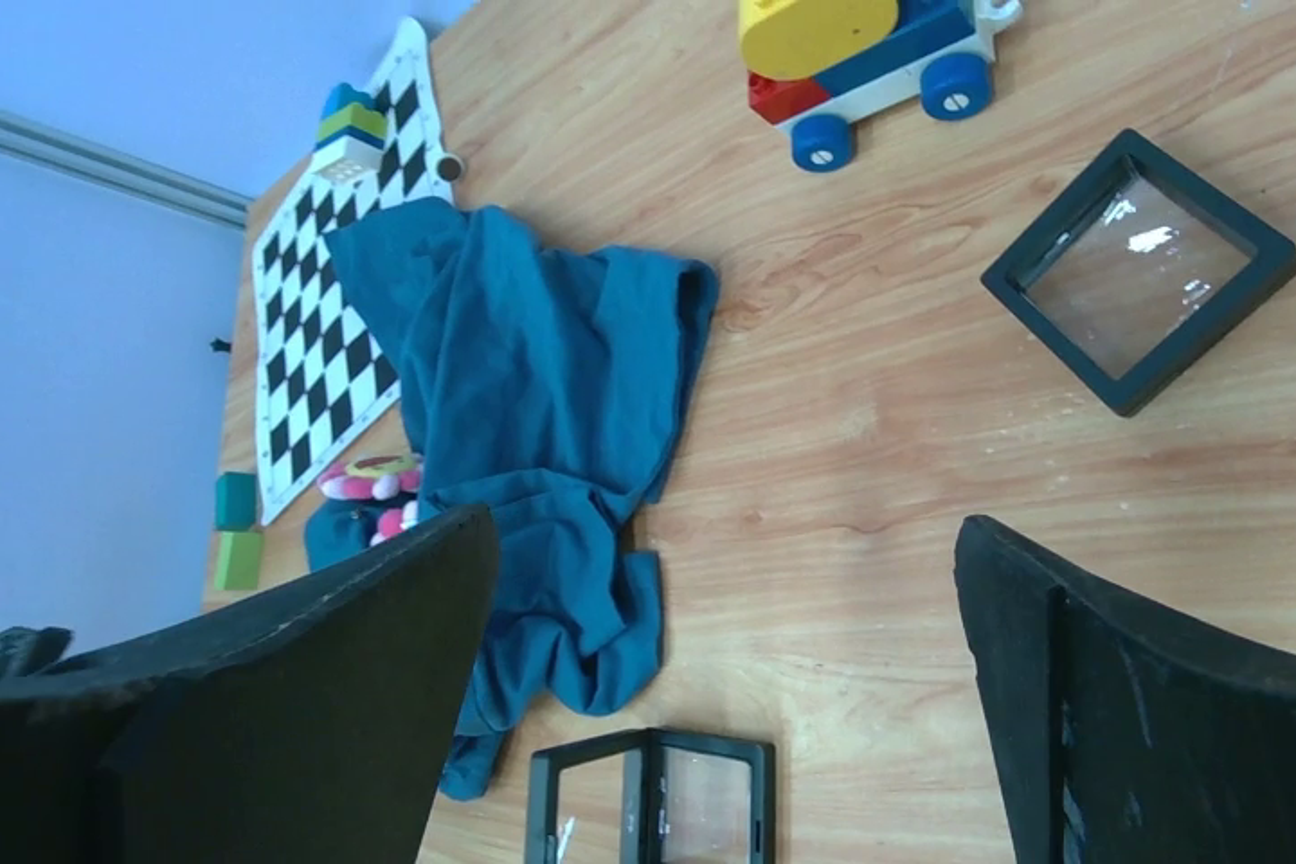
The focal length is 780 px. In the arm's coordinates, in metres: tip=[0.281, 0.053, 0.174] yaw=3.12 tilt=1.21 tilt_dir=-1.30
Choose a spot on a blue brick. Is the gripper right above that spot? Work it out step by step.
Blue brick: at (848, 72)
Going straight down, the gripper lands at: (1017, 561)
Error right in the picture ≈ -0.037 m
Error up in the picture ≈ 0.193 m
Picture right, in the arm's axes = (cos(yaw), sin(yaw)) = (cos(3.12), sin(3.12)) = (-1.000, 0.022)
Picture up, in the arm's axes = (-sin(yaw), cos(yaw)) = (-0.022, -1.000)
Move = error right * picture right + error up * picture up = -0.037 * (-1.000, 0.022) + 0.193 * (-0.022, -1.000) = (0.033, -0.194) m
Target = tip + move = (0.281, 0.053) + (0.033, -0.194) = (0.314, -0.141) m
Distance to move = sqrt(0.033^2 + (-0.194)^2) = 0.197 m
Lined up (within 0.02 m)? 0.197 >= 0.02, so no
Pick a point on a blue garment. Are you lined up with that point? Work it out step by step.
Blue garment: at (540, 341)
Going straight down, the gripper lands at: (1017, 561)
Error right in the picture ≈ -0.247 m
Error up in the picture ≈ 0.130 m
Picture right, in the arm's axes = (cos(yaw), sin(yaw)) = (cos(3.12), sin(3.12)) = (-1.000, 0.022)
Picture up, in the arm's axes = (-sin(yaw), cos(yaw)) = (-0.022, -1.000)
Move = error right * picture right + error up * picture up = -0.247 * (-1.000, 0.022) + 0.130 * (-0.022, -1.000) = (0.244, -0.135) m
Target = tip + move = (0.281, 0.053) + (0.244, -0.135) = (0.525, -0.082) m
Distance to move = sqrt(0.244^2 + (-0.135)^2) = 0.279 m
Lined up (within 0.02 m)? 0.279 >= 0.02, so no
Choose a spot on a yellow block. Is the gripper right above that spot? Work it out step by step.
Yellow block: at (801, 35)
Going straight down, the gripper lands at: (1017, 561)
Error right in the picture ≈ -0.039 m
Error up in the picture ≈ 0.192 m
Picture right, in the arm's axes = (cos(yaw), sin(yaw)) = (cos(3.12), sin(3.12)) = (-1.000, 0.022)
Picture up, in the arm's axes = (-sin(yaw), cos(yaw)) = (-0.022, -1.000)
Move = error right * picture right + error up * picture up = -0.039 * (-1.000, 0.022) + 0.192 * (-0.022, -1.000) = (0.035, -0.193) m
Target = tip + move = (0.281, 0.053) + (0.035, -0.193) = (0.316, -0.140) m
Distance to move = sqrt(0.035^2 + (-0.193)^2) = 0.196 m
Lined up (within 0.02 m)? 0.196 >= 0.02, so no
